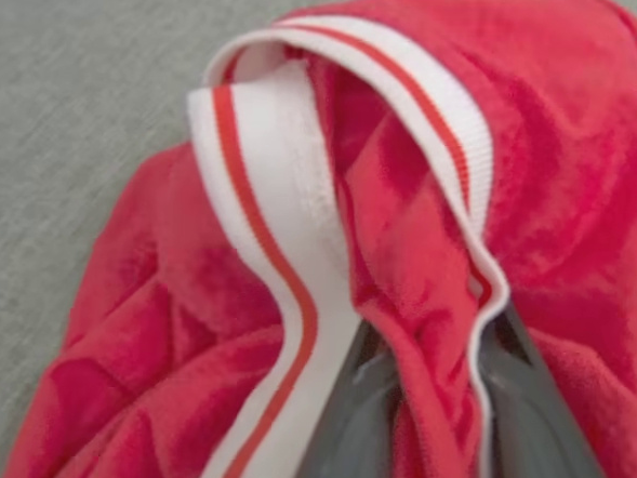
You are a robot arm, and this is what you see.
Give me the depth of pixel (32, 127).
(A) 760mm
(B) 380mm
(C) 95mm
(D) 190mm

D

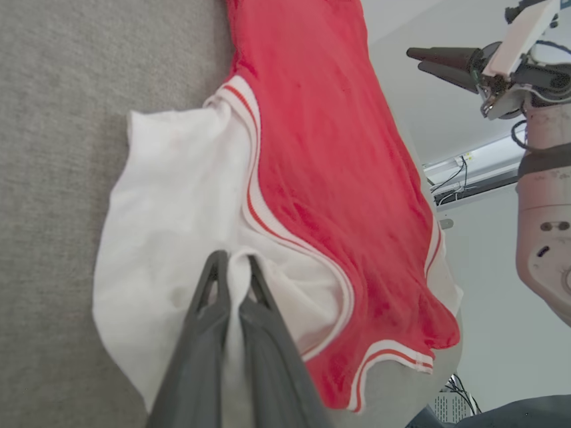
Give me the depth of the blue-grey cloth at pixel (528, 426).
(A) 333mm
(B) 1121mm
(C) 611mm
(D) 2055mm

C

